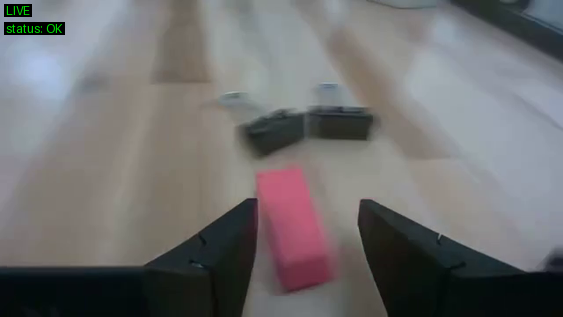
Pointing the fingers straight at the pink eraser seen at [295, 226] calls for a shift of 6 mm to the left and 7 mm down.
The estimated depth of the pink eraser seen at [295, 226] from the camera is 109 mm.
